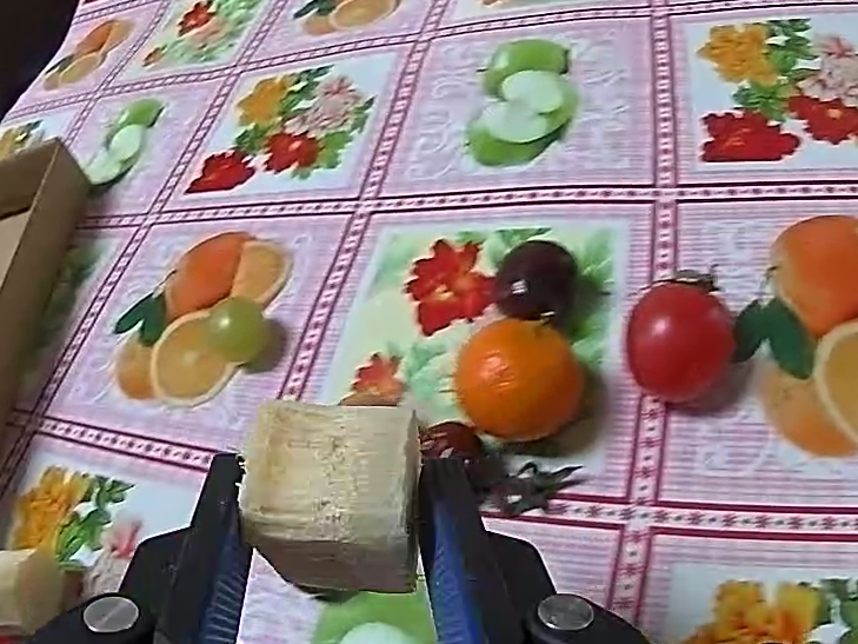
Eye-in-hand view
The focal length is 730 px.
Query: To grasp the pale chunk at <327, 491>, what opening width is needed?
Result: Around 1.1 inches.
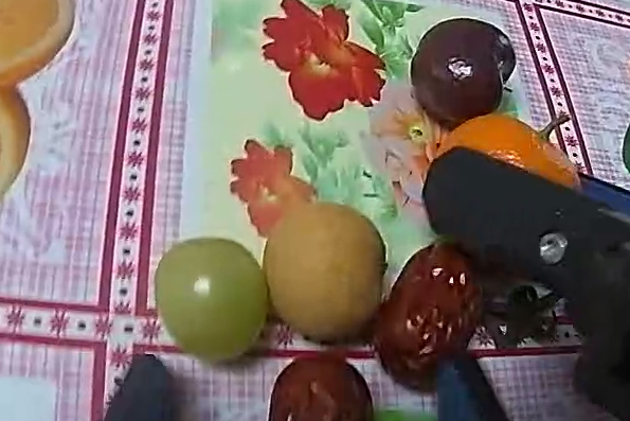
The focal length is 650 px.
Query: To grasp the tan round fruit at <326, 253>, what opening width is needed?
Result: Around 0.9 inches.
